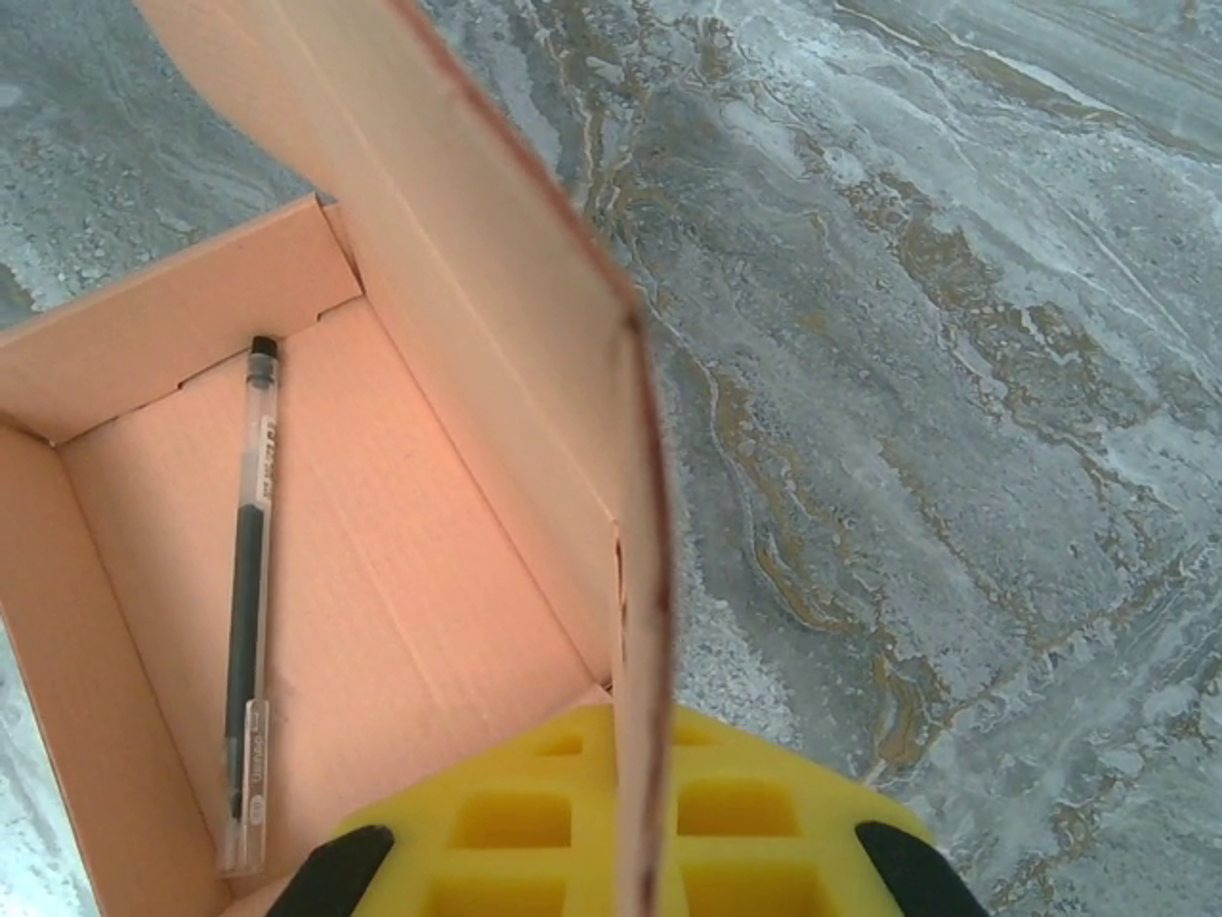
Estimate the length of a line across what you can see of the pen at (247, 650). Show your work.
Actual size ~ 14.5 cm
Edges: (241, 874), (257, 337)
Apparent size = sqrt((257 - 241)**2 + (874 - 337)**2) = 537 px
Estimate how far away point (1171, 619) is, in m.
0.215
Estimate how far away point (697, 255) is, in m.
0.249
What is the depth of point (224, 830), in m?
0.182
